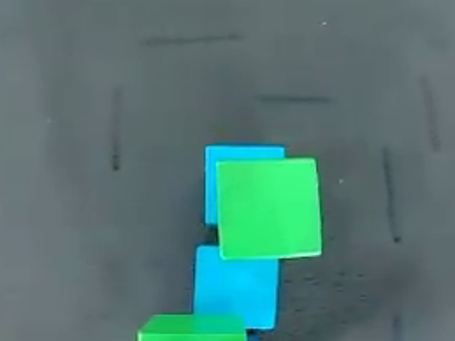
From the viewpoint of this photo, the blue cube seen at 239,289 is 13.1 cm away.
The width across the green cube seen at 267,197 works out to 2.9 cm.
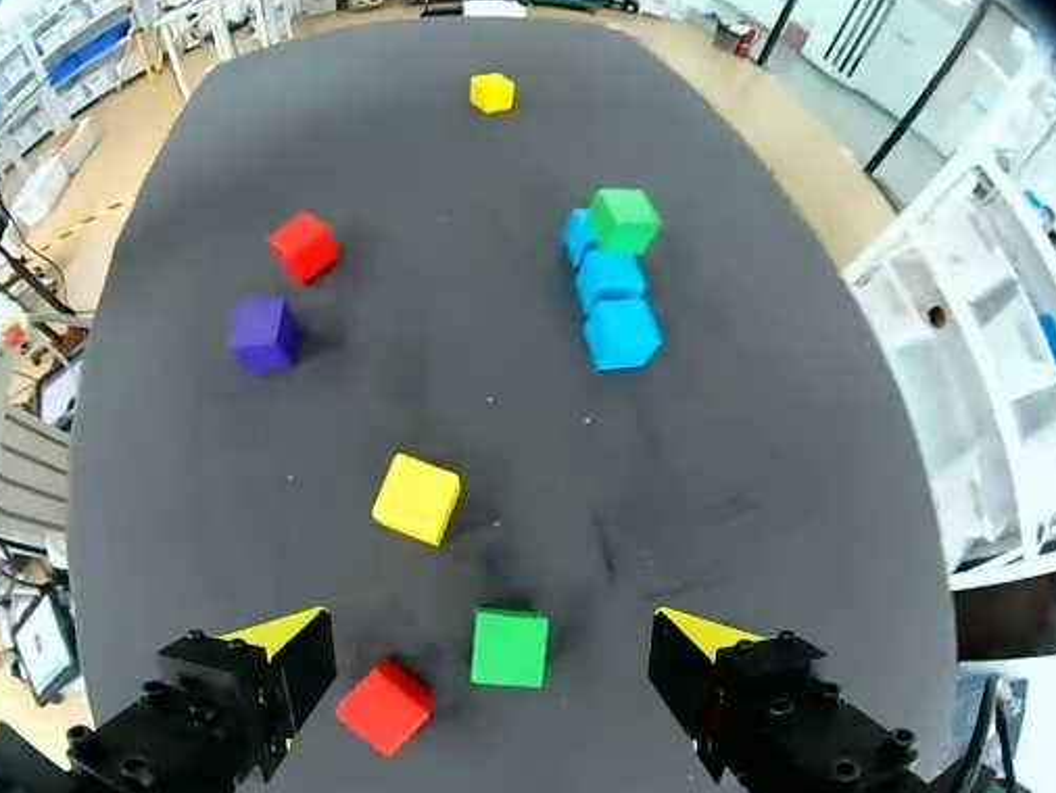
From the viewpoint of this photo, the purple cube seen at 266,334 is 19.9 cm away.
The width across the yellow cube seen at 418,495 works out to 3.3 cm.
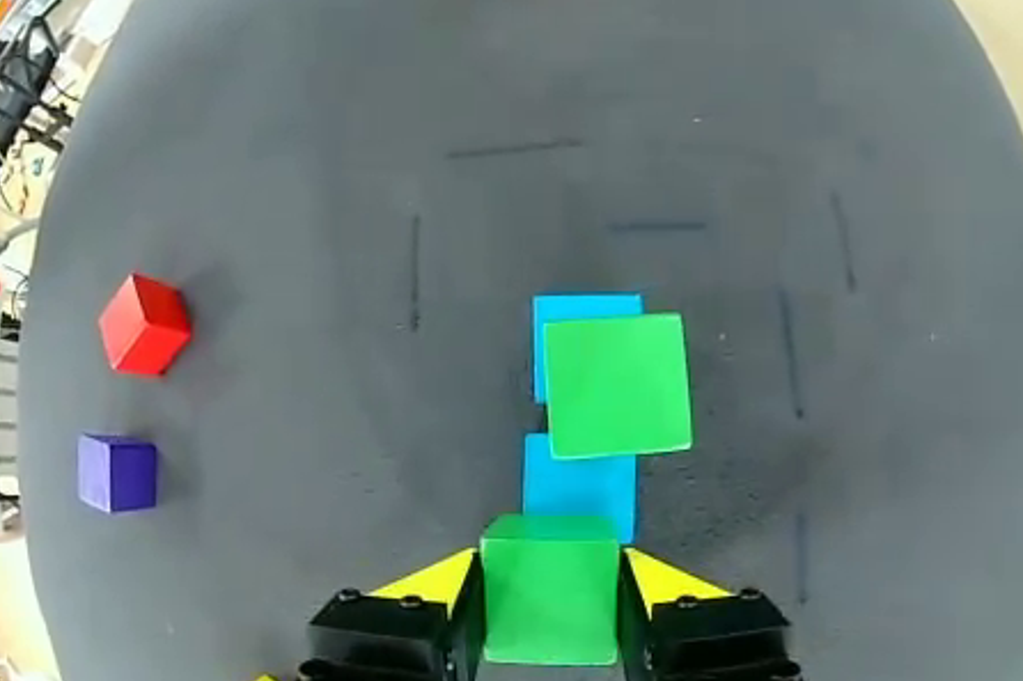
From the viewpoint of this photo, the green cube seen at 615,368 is 10.0 cm away.
